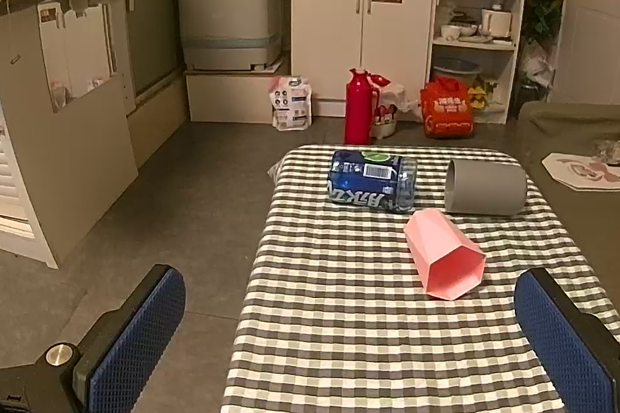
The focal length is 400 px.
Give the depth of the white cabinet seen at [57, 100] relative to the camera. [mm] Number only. 997
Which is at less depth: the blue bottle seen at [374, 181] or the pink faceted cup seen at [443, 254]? pink faceted cup
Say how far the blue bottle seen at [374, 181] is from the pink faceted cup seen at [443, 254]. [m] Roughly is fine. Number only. 0.16
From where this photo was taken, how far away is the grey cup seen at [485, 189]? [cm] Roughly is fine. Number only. 49
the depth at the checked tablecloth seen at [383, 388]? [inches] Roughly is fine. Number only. 12
